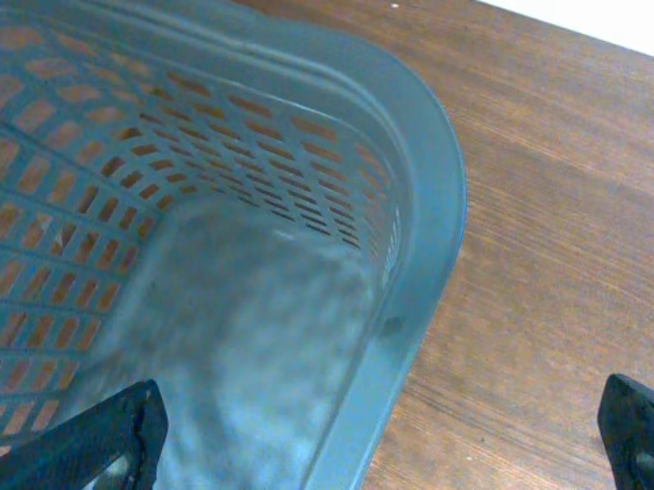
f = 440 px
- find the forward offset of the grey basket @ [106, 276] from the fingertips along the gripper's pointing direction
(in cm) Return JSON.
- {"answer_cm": 26.7}
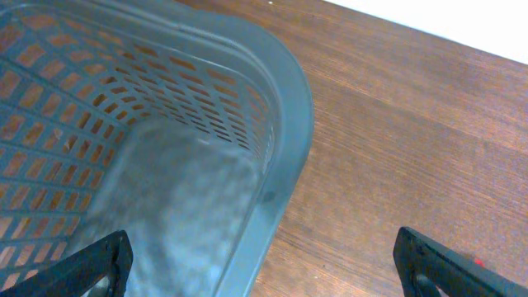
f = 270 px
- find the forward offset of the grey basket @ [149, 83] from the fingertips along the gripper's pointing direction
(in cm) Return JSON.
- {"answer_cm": 23.0}
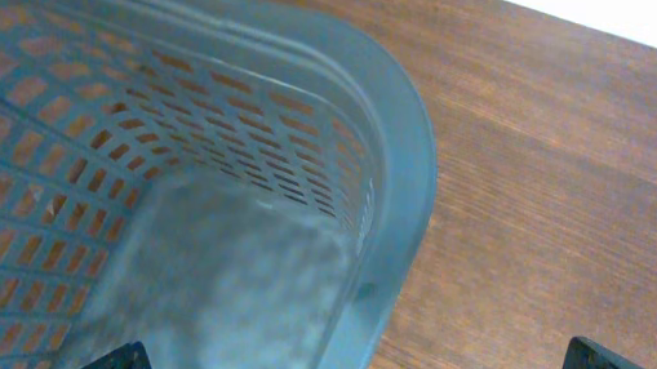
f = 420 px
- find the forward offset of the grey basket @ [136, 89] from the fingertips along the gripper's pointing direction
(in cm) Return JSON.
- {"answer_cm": 22.3}
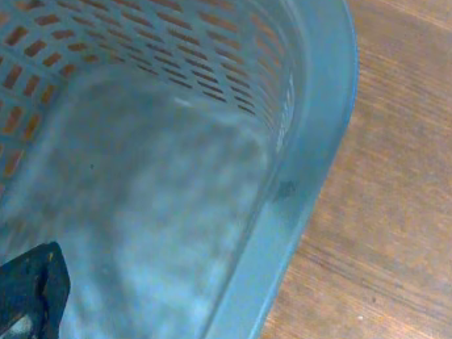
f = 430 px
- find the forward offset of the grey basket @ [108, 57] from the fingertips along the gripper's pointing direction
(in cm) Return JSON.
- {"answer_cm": 32.6}
